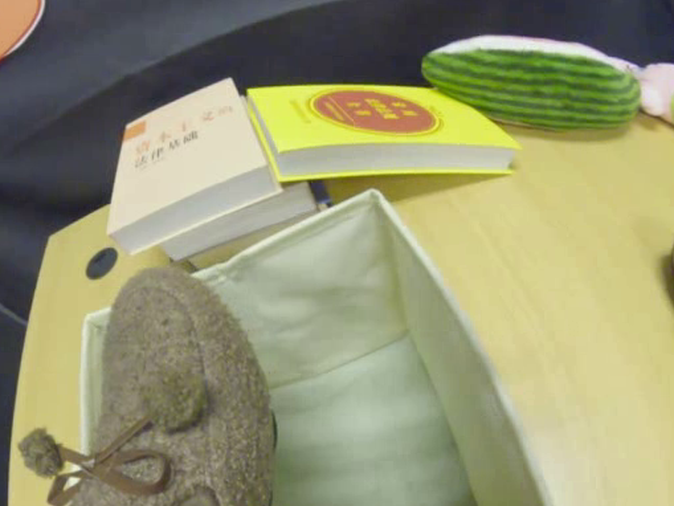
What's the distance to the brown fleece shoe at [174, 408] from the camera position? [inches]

4.8

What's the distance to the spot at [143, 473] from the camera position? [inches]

4.3

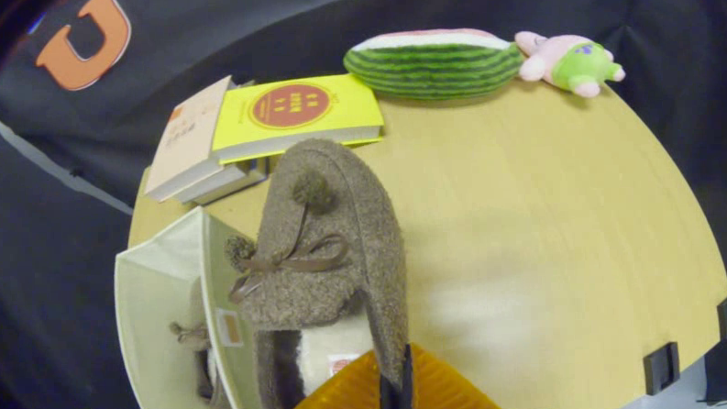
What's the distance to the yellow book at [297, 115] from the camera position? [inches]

18.1

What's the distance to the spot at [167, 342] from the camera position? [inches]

12.4

